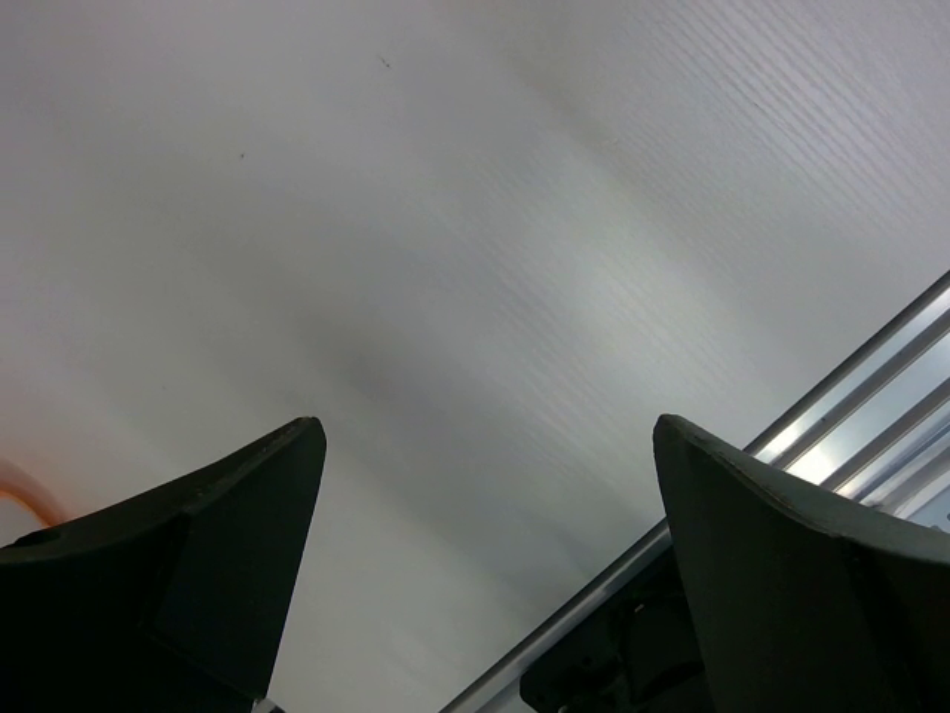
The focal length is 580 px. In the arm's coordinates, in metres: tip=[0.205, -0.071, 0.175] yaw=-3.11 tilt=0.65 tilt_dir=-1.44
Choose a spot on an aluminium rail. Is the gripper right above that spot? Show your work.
Aluminium rail: at (831, 431)
Where the gripper would land: (512, 325)
Error right in the picture ≈ 0.172 m
Error up in the picture ≈ -0.057 m
Picture right, in the arm's axes = (cos(yaw), sin(yaw)) = (cos(-3.11), sin(-3.11)) = (-1.000, -0.032)
Picture up, in the arm's axes = (-sin(yaw), cos(yaw)) = (0.032, -1.000)
Move = error right · picture right + error up · picture up = 0.172 · (-1.000, -0.032) + (-0.057) · (0.032, -1.000) = (-0.174, 0.051) m
Goal = tip + move = (0.205, -0.071) + (-0.174, 0.051) = (0.031, -0.020) m
Distance to move = √((-0.174)² + 0.051²) = 0.181 m
Lined up (within 0.02 m)? 0.181 ≥ 0.02, so no
